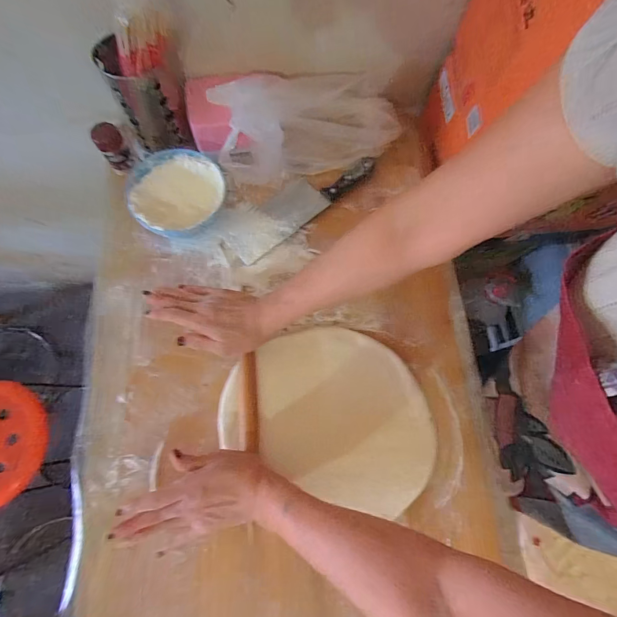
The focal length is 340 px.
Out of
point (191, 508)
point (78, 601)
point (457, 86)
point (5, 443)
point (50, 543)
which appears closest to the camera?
point (191, 508)

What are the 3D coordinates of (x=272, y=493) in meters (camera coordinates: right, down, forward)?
(-0.040, 0.206, 0.381)

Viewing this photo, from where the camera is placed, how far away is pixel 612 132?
19.6cm

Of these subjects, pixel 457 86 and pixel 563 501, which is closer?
pixel 563 501

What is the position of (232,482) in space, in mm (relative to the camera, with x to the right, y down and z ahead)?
(-89, 203, 400)

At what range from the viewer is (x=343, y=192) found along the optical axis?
0.59 metres

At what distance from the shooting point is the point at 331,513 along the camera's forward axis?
34.6 cm

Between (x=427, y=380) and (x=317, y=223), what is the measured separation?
31.1 cm

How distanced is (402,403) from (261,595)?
1.002 feet

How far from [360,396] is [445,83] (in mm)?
573

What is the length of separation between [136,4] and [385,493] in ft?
2.28

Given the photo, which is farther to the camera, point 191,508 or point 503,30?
point 503,30

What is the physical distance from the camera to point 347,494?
44.8 cm

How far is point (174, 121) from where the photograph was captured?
575 mm

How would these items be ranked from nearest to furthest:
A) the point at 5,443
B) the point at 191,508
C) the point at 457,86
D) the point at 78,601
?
1. the point at 191,508
2. the point at 78,601
3. the point at 457,86
4. the point at 5,443

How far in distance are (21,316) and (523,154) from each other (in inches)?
59.13

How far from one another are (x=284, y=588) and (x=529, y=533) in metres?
0.56

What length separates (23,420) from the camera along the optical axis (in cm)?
79.9

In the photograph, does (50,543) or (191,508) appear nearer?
(191,508)

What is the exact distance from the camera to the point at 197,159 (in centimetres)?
54.4

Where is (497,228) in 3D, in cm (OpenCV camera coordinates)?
(16.1, -6.8, 29.1)

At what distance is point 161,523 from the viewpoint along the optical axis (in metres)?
0.40

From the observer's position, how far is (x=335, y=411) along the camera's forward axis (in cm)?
49.5
